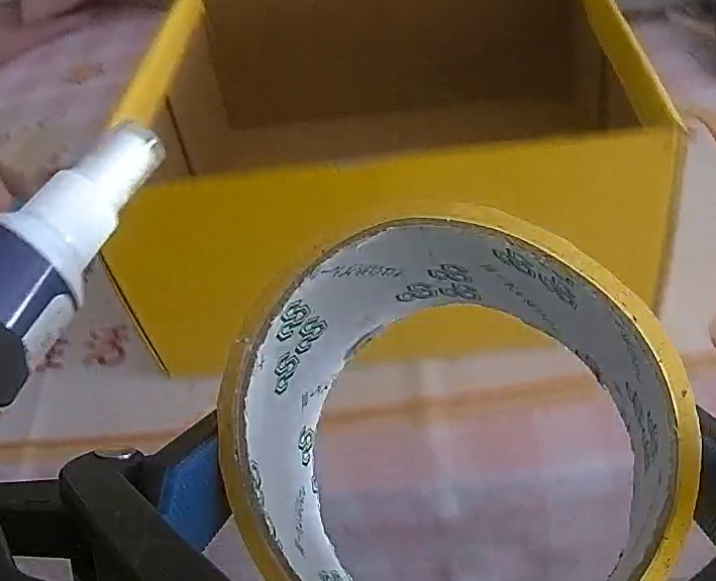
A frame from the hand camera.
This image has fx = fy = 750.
Operator: For the point at [107, 508] and the point at [201, 292], whose distance to the camera is larger?
Robot: point at [201, 292]
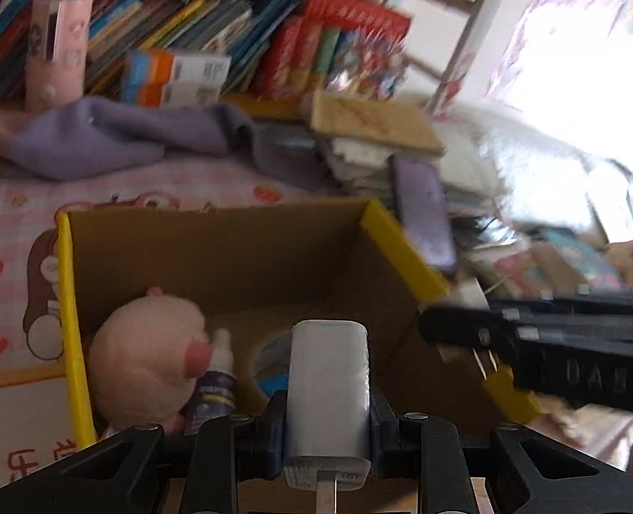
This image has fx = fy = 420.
Operator: For the point at [450, 341] and the point at [459, 498], whose distance to the camera is larger?
Robot: point at [450, 341]
